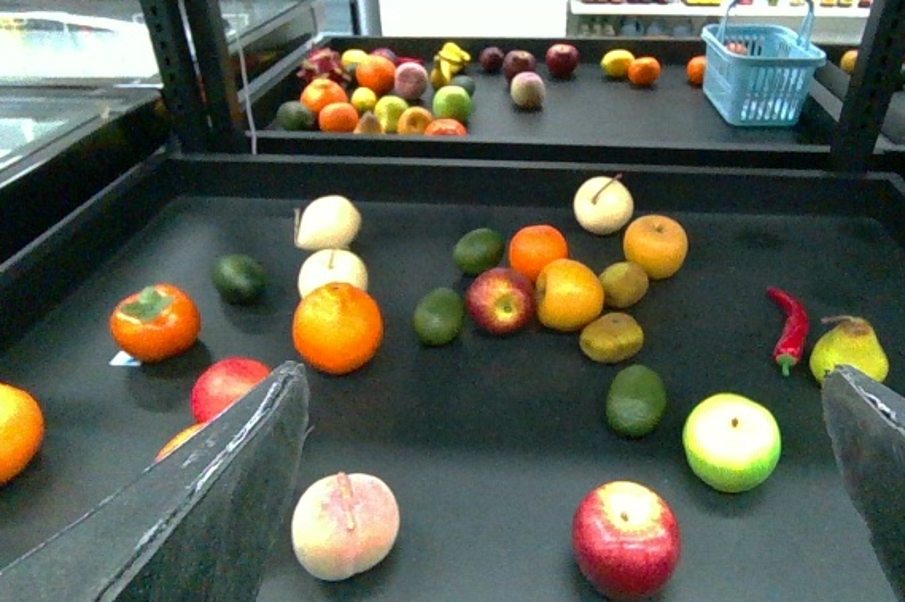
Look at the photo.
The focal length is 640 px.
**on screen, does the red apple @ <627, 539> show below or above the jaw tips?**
Below

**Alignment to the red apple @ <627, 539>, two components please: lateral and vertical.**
0.080 m to the right; 0.358 m down

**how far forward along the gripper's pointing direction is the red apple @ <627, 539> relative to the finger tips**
About 0.223 m

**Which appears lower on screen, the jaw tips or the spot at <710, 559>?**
The spot at <710, 559>

